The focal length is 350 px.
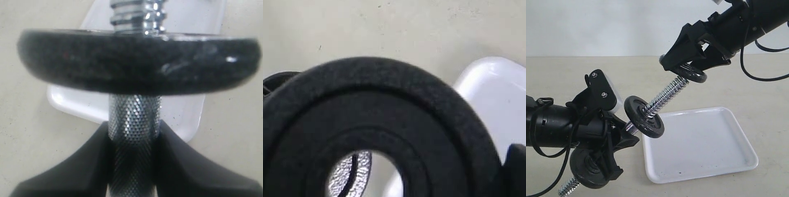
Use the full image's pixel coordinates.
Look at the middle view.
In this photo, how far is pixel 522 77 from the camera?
0.327 metres

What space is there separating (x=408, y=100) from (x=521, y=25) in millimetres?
281

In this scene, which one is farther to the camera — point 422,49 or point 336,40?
point 336,40

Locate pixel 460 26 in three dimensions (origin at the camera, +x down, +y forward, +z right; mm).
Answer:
(-75, 373, 69)

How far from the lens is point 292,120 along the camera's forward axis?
94 millimetres

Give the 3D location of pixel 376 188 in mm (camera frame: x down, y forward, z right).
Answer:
(95, 382, -19)

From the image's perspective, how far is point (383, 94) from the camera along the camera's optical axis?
0.316ft

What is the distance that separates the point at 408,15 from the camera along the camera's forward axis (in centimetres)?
40.8

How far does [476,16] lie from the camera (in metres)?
0.367

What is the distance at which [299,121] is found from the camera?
0.095 metres

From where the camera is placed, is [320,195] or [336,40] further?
[336,40]

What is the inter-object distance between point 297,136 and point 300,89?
0.042ft

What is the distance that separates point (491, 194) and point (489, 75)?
0.255m

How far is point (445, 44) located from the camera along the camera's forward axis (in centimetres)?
37.7

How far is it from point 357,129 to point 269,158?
2.4cm

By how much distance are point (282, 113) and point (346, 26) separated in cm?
37.2

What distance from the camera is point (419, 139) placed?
0.098 metres

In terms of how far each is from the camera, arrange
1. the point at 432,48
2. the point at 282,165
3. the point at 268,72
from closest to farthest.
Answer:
the point at 282,165 → the point at 432,48 → the point at 268,72

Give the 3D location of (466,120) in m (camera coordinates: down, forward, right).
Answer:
(0.006, 0.099, 0.020)

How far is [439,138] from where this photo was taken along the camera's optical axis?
3.90 inches

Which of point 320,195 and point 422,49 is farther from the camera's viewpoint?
point 422,49

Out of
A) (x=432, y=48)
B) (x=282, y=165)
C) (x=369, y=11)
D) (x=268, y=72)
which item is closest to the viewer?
(x=282, y=165)

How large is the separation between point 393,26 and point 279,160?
13.33 inches
